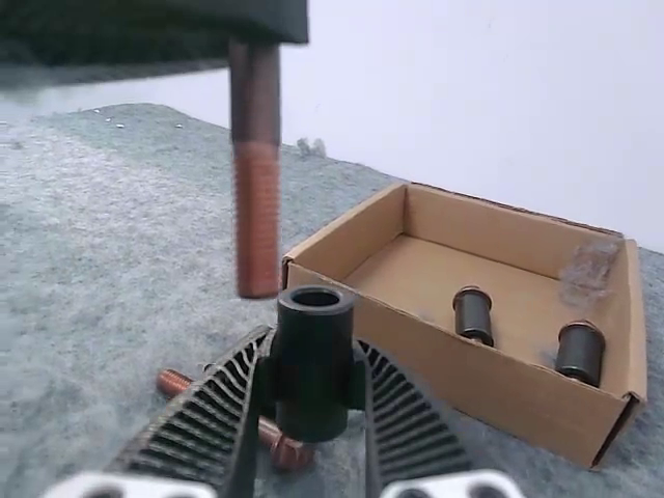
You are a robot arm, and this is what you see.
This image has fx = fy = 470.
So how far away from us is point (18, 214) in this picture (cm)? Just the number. 34.8
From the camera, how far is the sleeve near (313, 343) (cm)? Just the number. 11.4
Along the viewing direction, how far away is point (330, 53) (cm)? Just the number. 49.5
